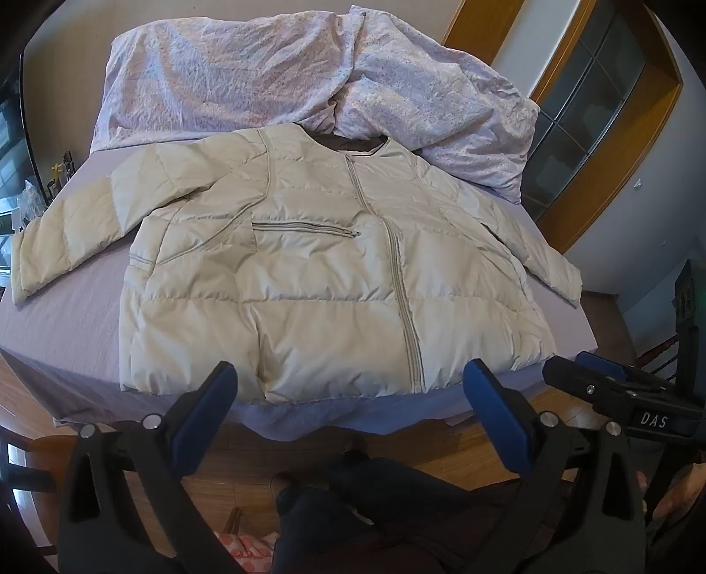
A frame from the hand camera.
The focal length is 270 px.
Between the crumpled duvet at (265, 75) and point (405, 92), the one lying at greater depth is point (405, 92).
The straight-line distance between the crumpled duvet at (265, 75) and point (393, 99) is 27.9 centimetres.
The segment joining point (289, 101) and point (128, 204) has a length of 37.7 centimetres.
